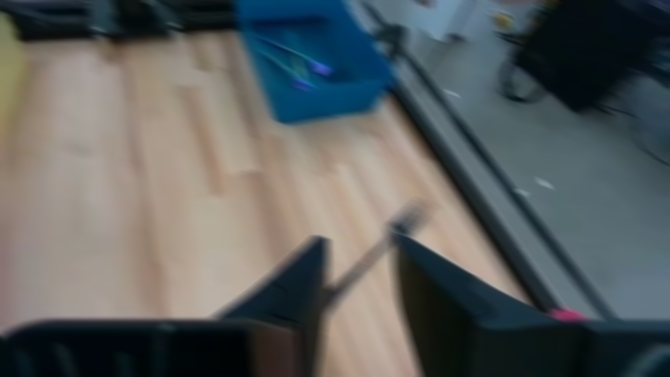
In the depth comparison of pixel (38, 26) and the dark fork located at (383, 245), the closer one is the dark fork located at (383, 245).
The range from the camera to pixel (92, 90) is 46cm.
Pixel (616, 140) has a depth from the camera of 202cm.
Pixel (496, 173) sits 170cm from the camera.
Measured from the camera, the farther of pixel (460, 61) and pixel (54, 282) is pixel (460, 61).
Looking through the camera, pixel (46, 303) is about 31cm away.
